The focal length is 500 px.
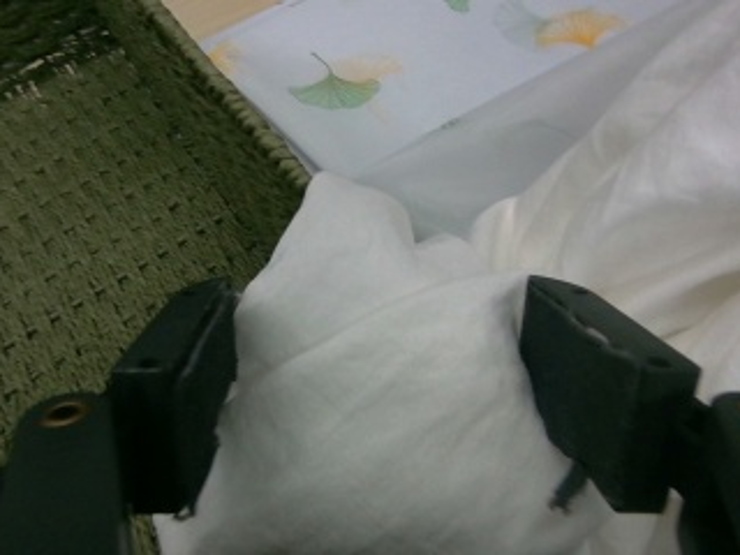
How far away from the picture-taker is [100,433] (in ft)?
0.195

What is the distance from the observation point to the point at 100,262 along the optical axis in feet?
0.795

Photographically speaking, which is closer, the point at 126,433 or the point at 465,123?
the point at 126,433

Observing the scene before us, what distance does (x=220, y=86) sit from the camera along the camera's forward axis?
0.178 meters

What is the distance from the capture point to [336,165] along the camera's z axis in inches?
11.23

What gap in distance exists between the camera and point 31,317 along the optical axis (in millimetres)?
230

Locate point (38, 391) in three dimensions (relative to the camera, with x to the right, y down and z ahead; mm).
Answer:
(-148, 51, 213)

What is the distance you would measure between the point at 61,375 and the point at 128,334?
3.4cm

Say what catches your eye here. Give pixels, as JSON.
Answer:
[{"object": "white cloth", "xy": [391, 440]}]

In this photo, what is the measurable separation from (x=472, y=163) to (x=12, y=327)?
249 millimetres

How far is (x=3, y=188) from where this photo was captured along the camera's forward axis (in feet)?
0.864

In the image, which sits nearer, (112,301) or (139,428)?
(139,428)

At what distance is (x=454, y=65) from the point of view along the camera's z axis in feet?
1.045

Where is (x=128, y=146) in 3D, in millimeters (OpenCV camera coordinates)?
(-136, -74, 274)

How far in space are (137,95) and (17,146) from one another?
0.244 ft

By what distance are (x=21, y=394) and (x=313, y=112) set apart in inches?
8.45

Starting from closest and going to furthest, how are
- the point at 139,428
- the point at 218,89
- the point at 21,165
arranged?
the point at 139,428 → the point at 218,89 → the point at 21,165

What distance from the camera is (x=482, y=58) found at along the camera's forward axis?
1.052ft
